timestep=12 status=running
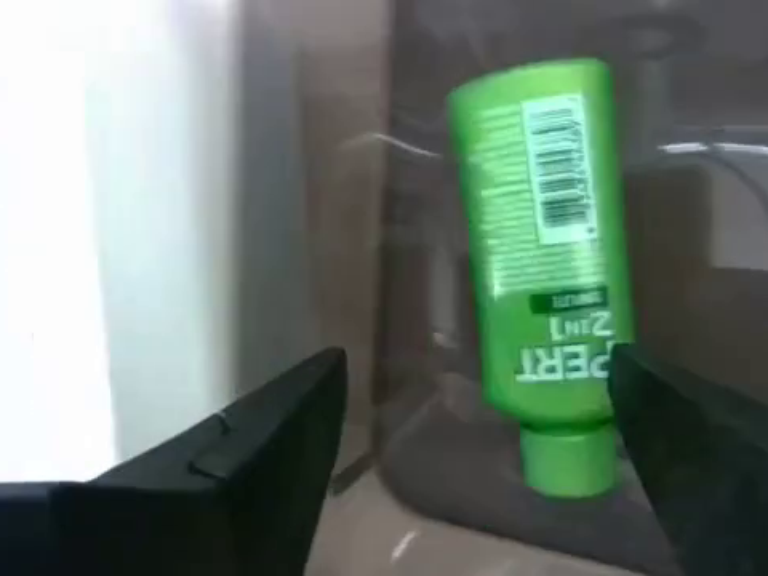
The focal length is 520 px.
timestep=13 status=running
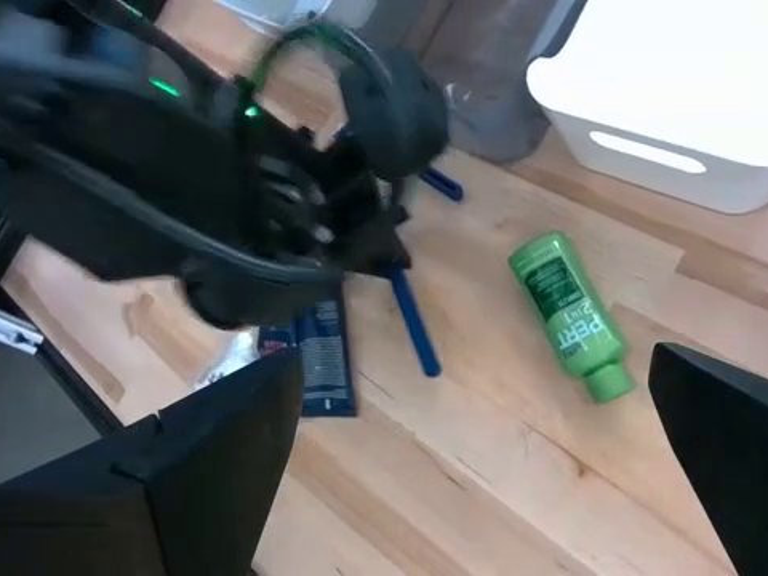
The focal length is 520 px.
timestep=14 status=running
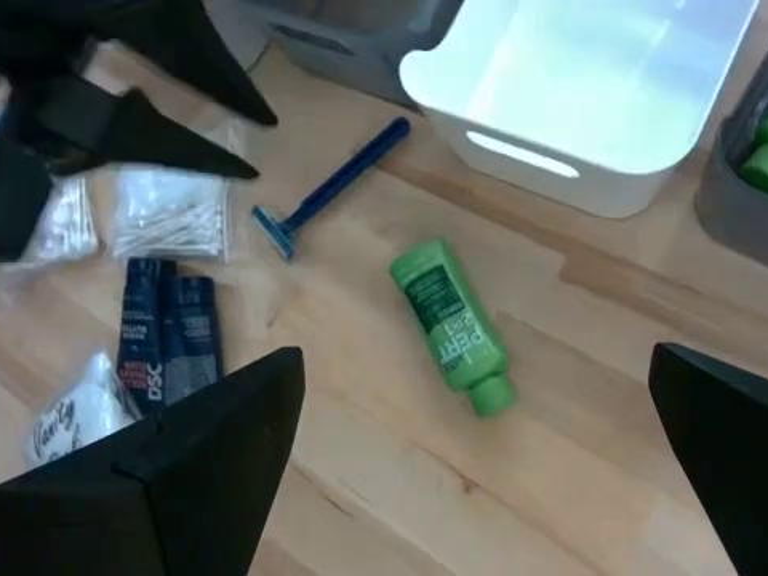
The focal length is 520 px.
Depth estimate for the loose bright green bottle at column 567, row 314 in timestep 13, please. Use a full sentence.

Relative to the camera, the loose bright green bottle at column 567, row 314 in timestep 13 sits at a depth of 11.3 inches.

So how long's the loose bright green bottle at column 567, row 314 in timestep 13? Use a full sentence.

The longest side of the loose bright green bottle at column 567, row 314 in timestep 13 is approximately 3.8 inches.

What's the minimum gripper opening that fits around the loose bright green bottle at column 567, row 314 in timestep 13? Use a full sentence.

A gripper closing on the loose bright green bottle at column 567, row 314 in timestep 13 needs an opening of about 1.3 inches.

